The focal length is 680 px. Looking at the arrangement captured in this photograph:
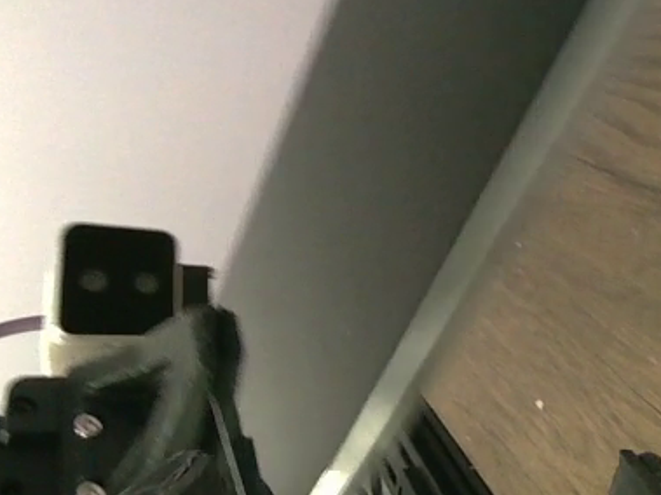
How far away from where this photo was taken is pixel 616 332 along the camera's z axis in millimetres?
259

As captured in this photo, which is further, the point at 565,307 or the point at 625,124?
the point at 565,307

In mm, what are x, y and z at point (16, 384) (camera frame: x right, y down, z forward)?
(-95, 42, 219)

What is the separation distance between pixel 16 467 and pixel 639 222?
0.741 feet

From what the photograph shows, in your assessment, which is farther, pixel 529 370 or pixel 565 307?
pixel 529 370

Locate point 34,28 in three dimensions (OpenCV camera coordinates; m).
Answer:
(-0.221, -0.164, 0.535)

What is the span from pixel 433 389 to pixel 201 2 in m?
0.35

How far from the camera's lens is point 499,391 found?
35.1cm

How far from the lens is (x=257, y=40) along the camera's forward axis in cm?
57.0

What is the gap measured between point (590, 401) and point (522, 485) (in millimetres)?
76

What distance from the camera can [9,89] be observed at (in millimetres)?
545

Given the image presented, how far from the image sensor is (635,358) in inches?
9.74

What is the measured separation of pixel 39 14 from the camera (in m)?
0.53

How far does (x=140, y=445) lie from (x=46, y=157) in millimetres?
437

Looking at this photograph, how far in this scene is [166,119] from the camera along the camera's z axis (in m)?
0.57

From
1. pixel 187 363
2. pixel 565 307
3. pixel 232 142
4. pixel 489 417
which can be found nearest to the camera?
pixel 187 363

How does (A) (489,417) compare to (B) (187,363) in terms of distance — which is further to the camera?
(A) (489,417)

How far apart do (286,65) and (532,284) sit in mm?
337

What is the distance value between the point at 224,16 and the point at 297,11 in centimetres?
6.0

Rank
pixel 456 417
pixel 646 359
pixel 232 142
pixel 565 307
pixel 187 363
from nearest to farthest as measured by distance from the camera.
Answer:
pixel 187 363, pixel 646 359, pixel 565 307, pixel 456 417, pixel 232 142

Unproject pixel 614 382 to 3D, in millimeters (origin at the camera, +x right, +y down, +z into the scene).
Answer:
(113, 54, 259)

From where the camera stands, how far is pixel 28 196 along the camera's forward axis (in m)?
0.57

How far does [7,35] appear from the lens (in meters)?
0.53
